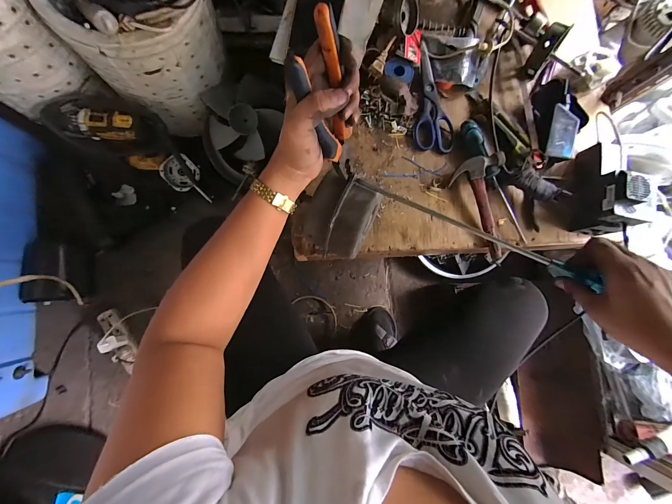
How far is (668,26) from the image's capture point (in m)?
0.54

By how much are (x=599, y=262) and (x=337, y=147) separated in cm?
30.2

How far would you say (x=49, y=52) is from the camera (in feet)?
1.82

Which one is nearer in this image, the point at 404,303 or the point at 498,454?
the point at 498,454

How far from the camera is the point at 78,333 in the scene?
744mm

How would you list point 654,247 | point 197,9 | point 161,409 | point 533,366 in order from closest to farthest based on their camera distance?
point 161,409 → point 197,9 → point 654,247 → point 533,366

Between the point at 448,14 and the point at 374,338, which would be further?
the point at 374,338

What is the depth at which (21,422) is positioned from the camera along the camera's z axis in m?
0.73

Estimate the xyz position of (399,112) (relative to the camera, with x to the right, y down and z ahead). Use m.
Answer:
(0.117, -0.256, 0.519)

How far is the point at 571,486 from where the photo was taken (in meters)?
0.84

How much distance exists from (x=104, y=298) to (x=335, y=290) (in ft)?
2.08

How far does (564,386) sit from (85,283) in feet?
4.10

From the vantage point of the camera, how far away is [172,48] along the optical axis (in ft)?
1.68

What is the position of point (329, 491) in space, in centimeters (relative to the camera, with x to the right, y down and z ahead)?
(-0.4, 14.7, 17.5)

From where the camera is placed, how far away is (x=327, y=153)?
0.31 meters

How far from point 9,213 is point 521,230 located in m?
1.13

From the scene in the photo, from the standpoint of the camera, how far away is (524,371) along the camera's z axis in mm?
770

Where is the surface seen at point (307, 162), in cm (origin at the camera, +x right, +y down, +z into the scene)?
(-2.7, -8.6, 27.3)

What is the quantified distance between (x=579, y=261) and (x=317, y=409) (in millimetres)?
332

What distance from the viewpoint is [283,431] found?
240mm

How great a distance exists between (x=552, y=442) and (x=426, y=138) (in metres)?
0.81

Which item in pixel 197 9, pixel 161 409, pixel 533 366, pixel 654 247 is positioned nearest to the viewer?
pixel 161 409
